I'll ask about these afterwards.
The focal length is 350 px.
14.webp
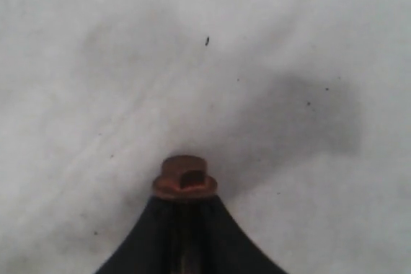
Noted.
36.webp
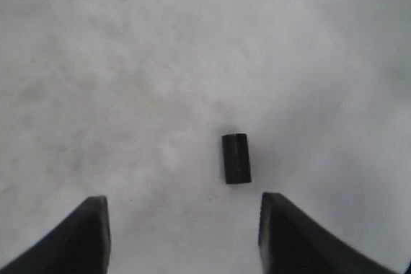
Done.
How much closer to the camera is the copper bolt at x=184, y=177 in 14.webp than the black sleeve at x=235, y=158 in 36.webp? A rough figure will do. 14 cm
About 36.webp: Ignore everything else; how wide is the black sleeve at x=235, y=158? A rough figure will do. approx. 2 cm
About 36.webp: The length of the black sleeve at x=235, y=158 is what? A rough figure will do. approx. 4 cm
